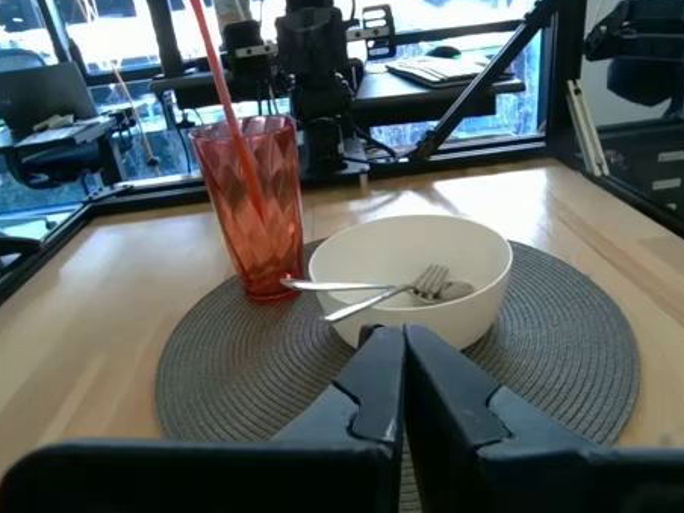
camera to pixel (320, 102) distance pls
[cm] 68.6 cm.
Give the pixel coordinates of the silver fork. (432, 277)
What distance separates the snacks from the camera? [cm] Not visible.
Depth comparison between pixel (460, 481) and pixel (566, 121): which is farther? Pixel (566, 121).
